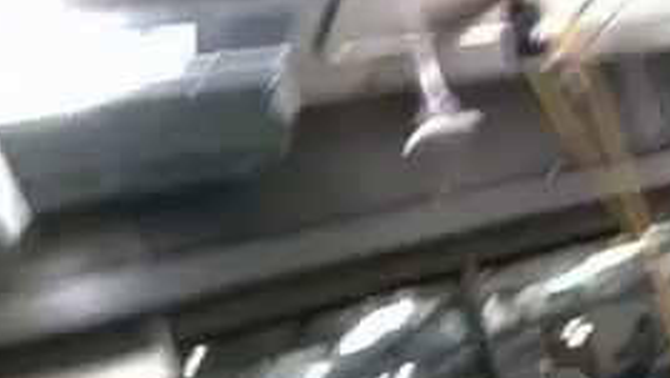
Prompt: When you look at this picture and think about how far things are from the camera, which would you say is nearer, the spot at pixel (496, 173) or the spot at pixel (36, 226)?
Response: the spot at pixel (36, 226)

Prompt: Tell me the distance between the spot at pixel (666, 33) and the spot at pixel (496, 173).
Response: 4.3ft

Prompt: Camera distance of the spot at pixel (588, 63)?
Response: 16.0ft

